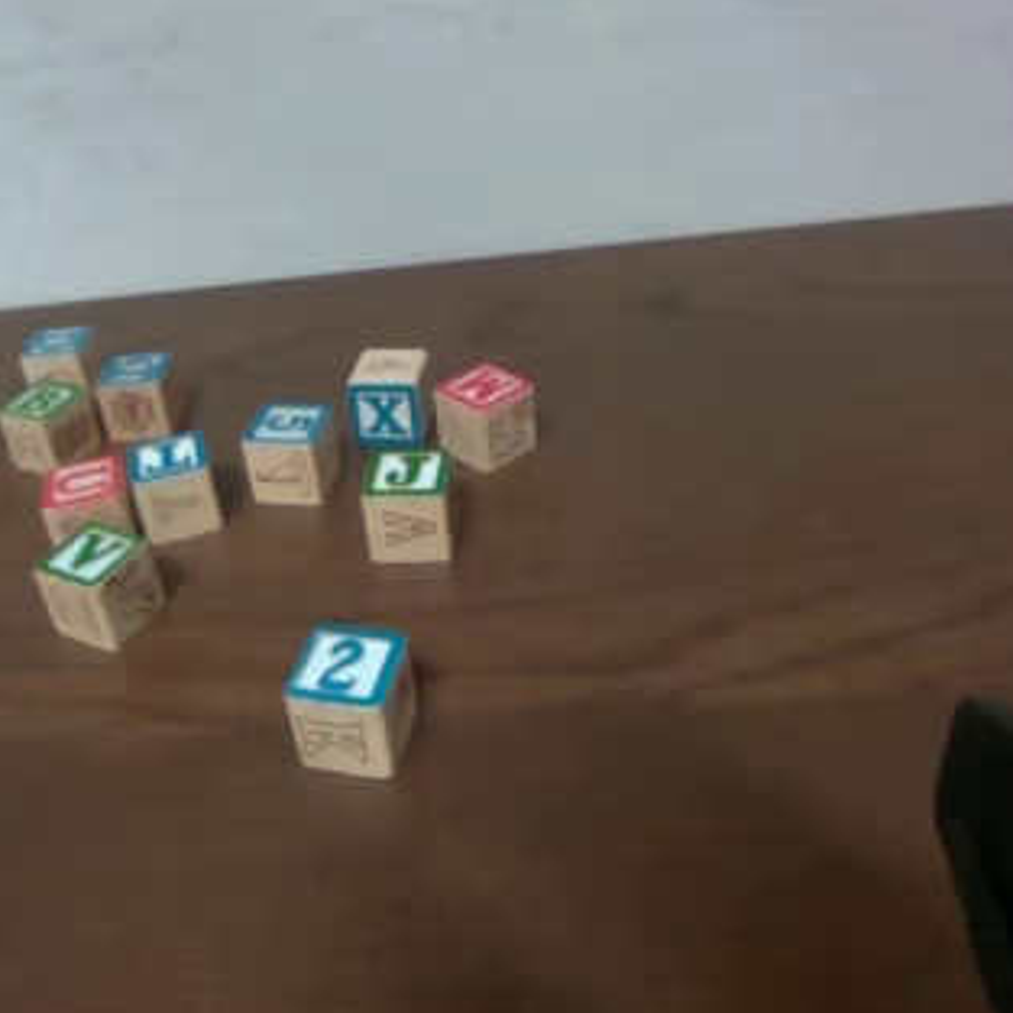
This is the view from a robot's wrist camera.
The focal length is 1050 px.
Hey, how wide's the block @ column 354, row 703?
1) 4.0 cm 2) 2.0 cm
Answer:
1
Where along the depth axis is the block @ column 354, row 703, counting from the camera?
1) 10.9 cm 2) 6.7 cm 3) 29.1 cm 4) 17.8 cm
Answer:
3
